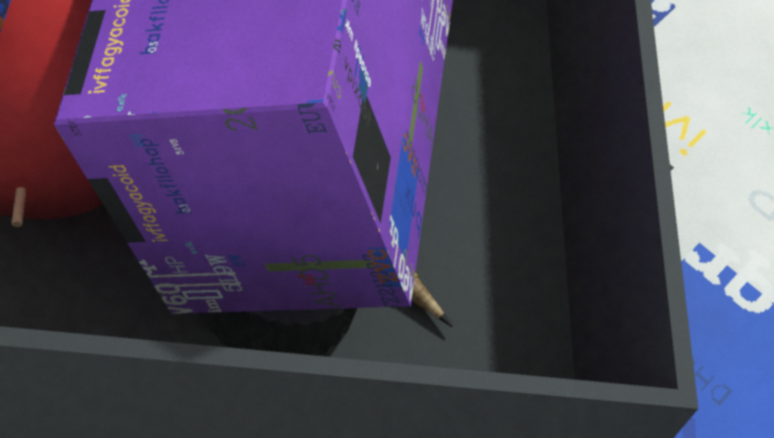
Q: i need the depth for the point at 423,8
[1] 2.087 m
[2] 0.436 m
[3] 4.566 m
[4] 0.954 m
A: 2
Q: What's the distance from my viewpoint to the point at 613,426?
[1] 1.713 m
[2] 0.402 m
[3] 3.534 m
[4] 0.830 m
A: 2
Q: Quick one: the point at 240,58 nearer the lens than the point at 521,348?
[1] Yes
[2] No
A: 1
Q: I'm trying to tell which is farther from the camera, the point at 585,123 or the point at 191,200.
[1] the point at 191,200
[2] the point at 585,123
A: 2
